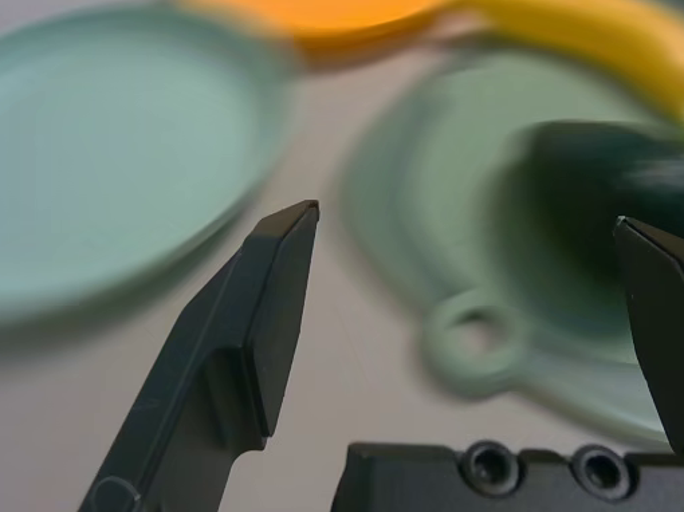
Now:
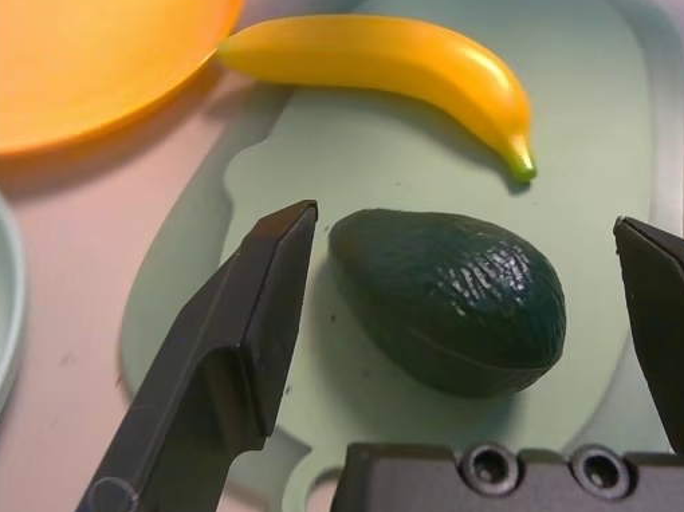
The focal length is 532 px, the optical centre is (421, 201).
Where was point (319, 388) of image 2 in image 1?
[482, 251]
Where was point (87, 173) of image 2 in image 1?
[338, 61]
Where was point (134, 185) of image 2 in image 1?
[370, 76]
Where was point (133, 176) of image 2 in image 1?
[370, 70]
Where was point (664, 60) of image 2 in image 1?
out of view
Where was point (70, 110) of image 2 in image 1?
[337, 14]
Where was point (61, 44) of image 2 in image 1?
out of view
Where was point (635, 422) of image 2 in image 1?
out of view
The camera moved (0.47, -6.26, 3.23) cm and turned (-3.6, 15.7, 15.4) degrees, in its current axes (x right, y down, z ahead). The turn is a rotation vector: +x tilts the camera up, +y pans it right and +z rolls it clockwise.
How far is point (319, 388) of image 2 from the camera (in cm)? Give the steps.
Same point in image 1: (482, 251)
Lens distortion: small
Without the rotation = (482, 251) rotated by (3.6, -15.7, -15.4) degrees = (344, 219)
Disparity in y = 219 - 388 = -169 px
Pixels from centre = 219 - 201 = 18 px
Depth = (focal length · move down - pixels from centre · move ahead) / disparity = (532 · (-6.26) - 18 · 3.23) / (-169) = (-3330.32 - 58.14) / (-169) = -3388.46 / (-169) = 20.1 cm
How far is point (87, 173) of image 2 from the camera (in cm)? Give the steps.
Same point in image 1: (338, 61)
Lens distortion: small
Without the rotation = (338, 61) rotated by (3.6, -15.7, -15.4) degrees = (132, 61)
Disparity in y = 61 - 173 = -112 px
Pixels from centre = 61 - 201 = -140 px
Depth = (focal length · move down - pixels from centre · move ahead) / disparity = (532 · (-6.26) - (-140) · 3.23) / (-112) = (-3330.32 - (-452.2)) / (-112) = -2878.12 / (-112) = 25.7 cm
